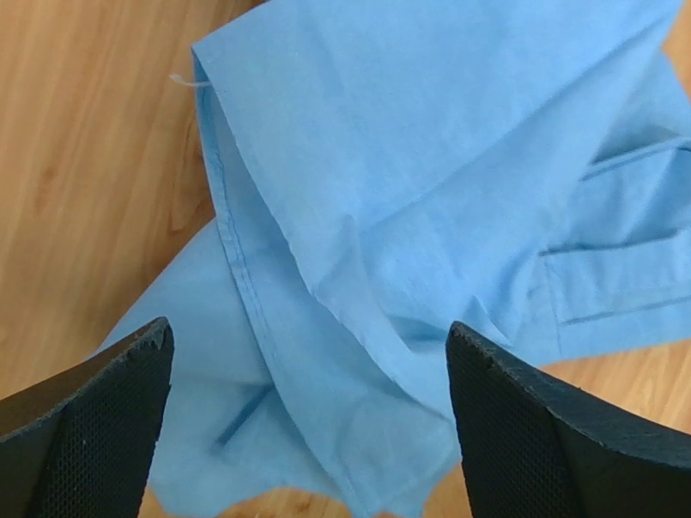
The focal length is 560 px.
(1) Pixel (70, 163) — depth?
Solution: 10.8 inches
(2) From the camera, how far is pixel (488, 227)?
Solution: 10.2 inches
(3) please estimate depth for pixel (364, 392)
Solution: 10.4 inches
